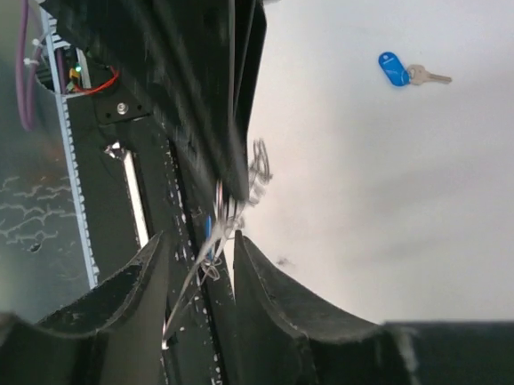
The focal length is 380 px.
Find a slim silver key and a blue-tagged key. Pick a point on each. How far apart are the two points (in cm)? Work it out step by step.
Slim silver key: at (419, 74), depth ~ 46.3 cm
Blue-tagged key: at (390, 64), depth ~ 46.2 cm
Gap in the image plane ~ 3.7 cm
Depth gap = 46.3 - 46.2 = 0.1 cm
Total distance = sqrt(gap in the image plane**2 + depth gap**2) = sqrt(3.7**2 + 0.1**2) = 3.7 cm
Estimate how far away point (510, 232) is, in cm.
43.4
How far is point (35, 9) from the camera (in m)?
0.506
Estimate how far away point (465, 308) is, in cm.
42.8
